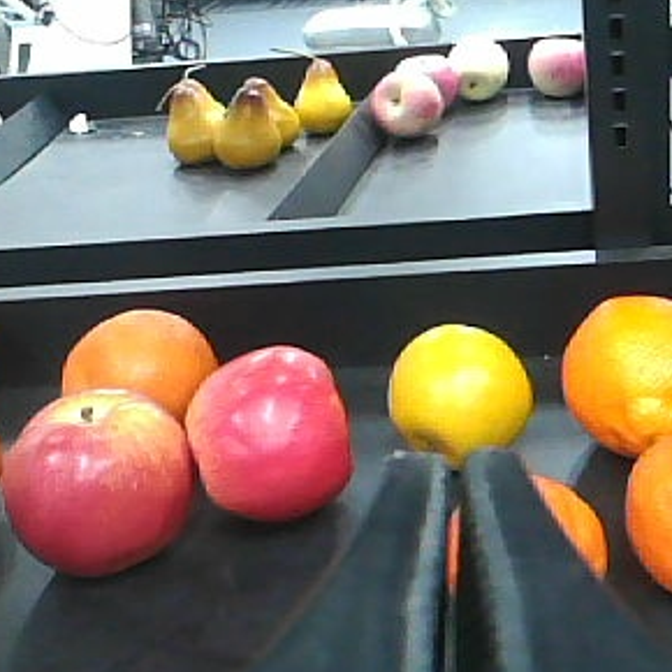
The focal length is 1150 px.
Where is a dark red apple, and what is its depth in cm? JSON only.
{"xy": [98, 471], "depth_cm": 57.0}
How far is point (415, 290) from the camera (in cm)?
79.6
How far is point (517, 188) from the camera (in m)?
1.158
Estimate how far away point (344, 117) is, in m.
1.418
